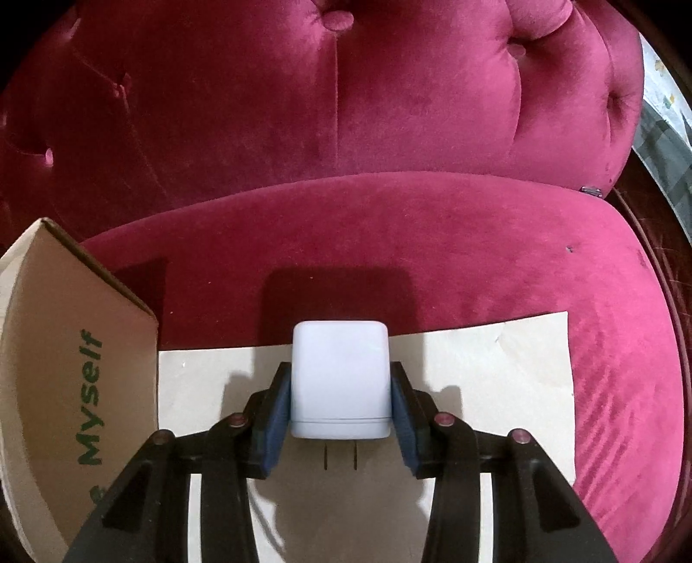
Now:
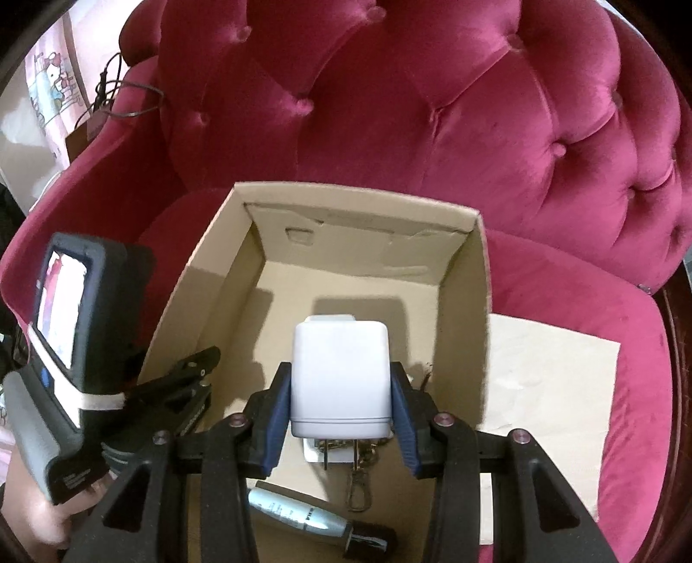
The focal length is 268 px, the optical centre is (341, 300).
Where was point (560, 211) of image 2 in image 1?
[379, 106]
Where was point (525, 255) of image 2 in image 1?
[328, 202]
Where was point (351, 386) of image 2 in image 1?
moved
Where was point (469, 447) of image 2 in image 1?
on the gripper
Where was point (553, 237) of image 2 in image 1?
[391, 155]
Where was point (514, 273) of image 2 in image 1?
[294, 244]
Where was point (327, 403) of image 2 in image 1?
moved
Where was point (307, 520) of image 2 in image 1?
out of view
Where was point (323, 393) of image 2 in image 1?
moved
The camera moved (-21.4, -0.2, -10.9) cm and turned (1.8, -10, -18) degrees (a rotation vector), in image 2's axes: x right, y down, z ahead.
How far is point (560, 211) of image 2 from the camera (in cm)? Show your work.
Match in image 1: (379, 106)
Lens distortion: too large to triangulate
Estimated depth: about 27.9 cm
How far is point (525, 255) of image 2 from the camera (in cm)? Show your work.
Match in image 1: (328, 202)
Lens distortion: too large to triangulate
Estimated depth: about 31.0 cm
